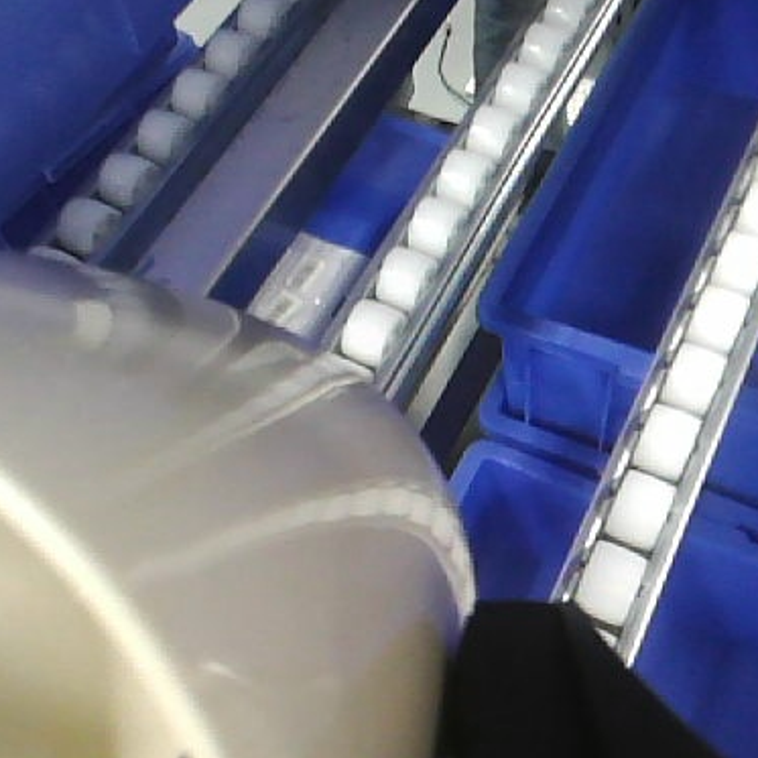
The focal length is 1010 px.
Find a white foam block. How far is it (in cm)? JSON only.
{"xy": [614, 567], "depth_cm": 40.7}
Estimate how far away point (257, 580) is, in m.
0.079
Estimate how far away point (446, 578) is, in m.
0.113
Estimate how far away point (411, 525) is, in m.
0.109
